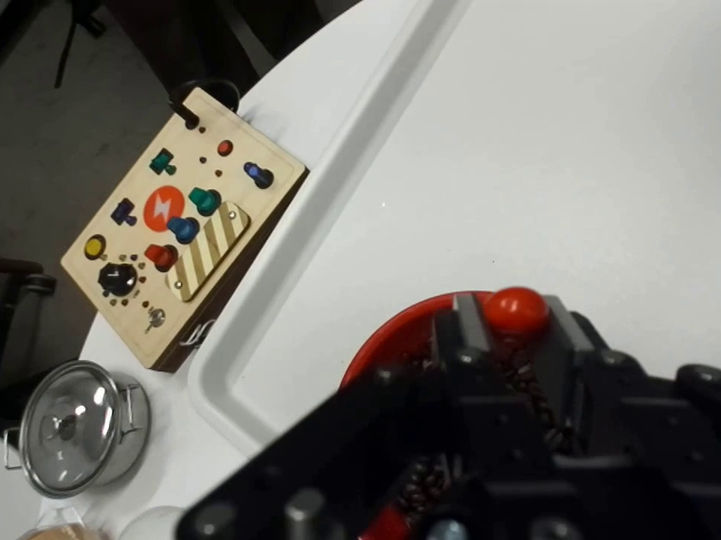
how much farther is the white tray near (599, 149) compared to point (540, 331)
In inches, please. Return JSON. -> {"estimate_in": 7.6}
Between point (540, 331) and the white tray near (599, 149), how far is it in inches? Return JSON. -> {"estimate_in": 9.5}
How far is point (399, 76) from point (340, 135) in inches? Return JSON. -> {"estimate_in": 2.6}
At what distance from the camera does point (77, 401) appear in inches? Return JSON. -> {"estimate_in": 16.8}
Range to point (143, 298) in inches? Return JSON. -> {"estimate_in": 17.4}
Work out how much farther point (61, 137) lies from the camera than point (399, 76) does. In inches, please. Return JSON. -> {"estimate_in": 50.9}
